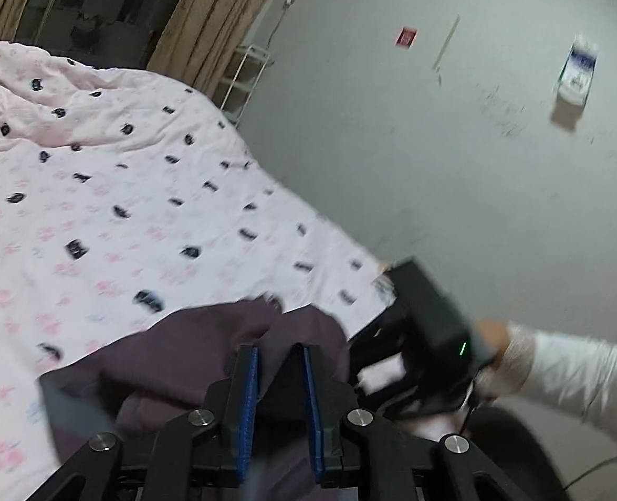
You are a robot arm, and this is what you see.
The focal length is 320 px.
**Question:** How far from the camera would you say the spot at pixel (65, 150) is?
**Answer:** 0.51 m

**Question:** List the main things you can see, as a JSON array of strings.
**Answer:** ["patterned bedding", "crumpled cloth", "wall", "curtain", "shelf rack", "black gripper device", "person's arm"]

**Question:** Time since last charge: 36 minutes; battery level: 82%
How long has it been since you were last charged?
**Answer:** It has been 36 minutes since I was last charged.

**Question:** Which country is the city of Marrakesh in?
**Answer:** Morocco

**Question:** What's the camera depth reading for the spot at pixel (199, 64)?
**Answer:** 1.80 m

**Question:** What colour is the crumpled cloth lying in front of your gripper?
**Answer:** Dark purple

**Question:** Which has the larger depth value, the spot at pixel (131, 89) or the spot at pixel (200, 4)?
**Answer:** the spot at pixel (200, 4)

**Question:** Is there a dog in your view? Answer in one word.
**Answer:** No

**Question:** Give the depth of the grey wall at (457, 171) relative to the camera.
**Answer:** 1.33 m

